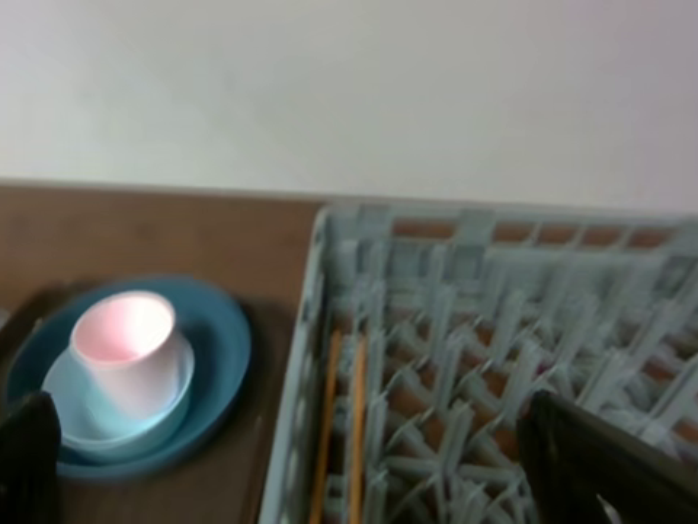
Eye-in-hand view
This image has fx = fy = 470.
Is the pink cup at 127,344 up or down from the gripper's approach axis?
down
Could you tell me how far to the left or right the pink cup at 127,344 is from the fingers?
left by 0.130 meters
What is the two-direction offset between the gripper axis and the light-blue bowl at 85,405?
left by 0.169 meters, then down by 0.207 meters
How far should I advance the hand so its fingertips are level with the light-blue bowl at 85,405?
~0.239 meters
